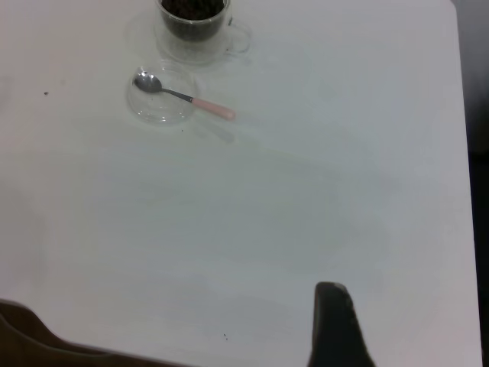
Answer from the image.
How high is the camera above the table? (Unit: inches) It's 18.0 inches up.
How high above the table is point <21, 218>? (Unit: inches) Its height is 0.0 inches.
